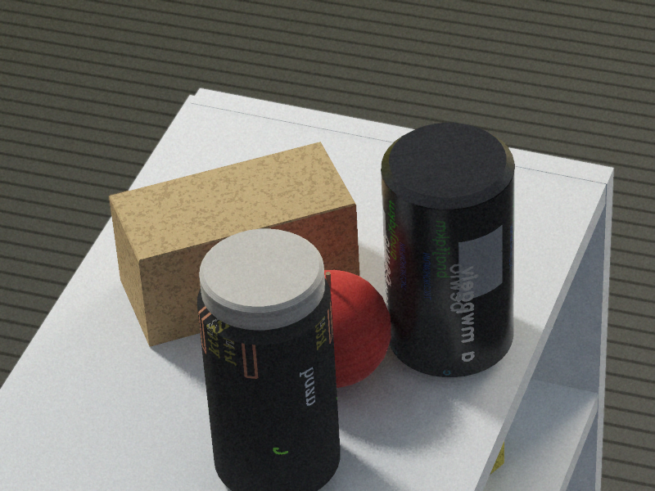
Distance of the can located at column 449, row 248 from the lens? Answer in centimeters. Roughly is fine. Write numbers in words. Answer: One hundred twenty-two centimetres
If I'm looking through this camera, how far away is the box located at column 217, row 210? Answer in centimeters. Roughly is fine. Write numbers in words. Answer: One hundred thirty centimetres
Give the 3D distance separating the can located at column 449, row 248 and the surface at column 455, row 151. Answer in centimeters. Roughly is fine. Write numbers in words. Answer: Five centimetres
